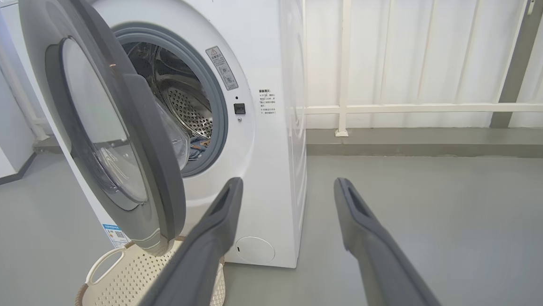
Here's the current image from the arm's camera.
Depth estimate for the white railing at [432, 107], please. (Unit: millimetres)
1082 millimetres
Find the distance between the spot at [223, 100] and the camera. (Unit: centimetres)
44.3 centimetres
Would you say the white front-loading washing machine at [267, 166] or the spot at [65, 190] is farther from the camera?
the spot at [65, 190]
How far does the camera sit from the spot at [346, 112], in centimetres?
112.8 centimetres
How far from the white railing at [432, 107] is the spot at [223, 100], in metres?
1.095 metres
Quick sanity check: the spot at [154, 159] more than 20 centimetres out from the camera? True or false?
true
